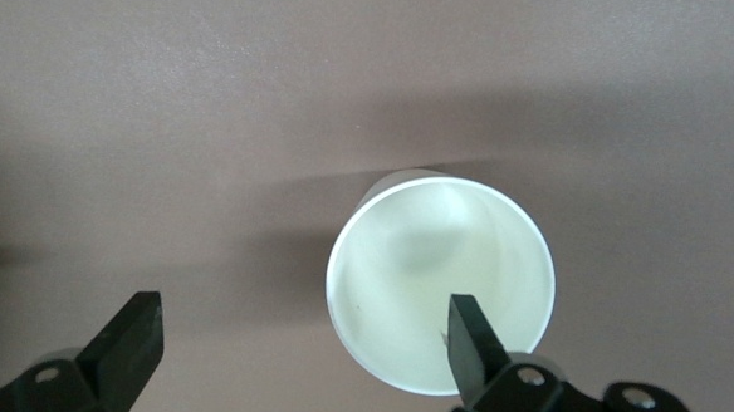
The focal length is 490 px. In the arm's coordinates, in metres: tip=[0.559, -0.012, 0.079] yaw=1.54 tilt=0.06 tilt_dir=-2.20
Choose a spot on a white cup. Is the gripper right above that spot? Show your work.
White cup: at (427, 235)
Where the gripper would land: (323, 248)
Gap right in the picture: about 0.053 m
Gap up in the picture: about 0.008 m
Picture right, in the arm's axes = (cos(yaw), sin(yaw)) = (cos(1.54), sin(1.54)) = (0.031, 1.000)
Picture up, in the arm's axes = (-sin(yaw), cos(yaw)) = (-1.000, 0.031)
Move = gap right * picture right + gap up * picture up = 0.053 * (0.031, 1.000) + 0.008 * (-1.000, 0.031) = (-0.006, 0.053) m
Goal = tip + move = (0.559, -0.012) + (-0.006, 0.053) = (0.553, 0.041) m
Length of the move = sqrt((-0.006)^2 + 0.053^2) = 0.053 m
Lined up (within 0.02 m)? 0.053 >= 0.02, so no
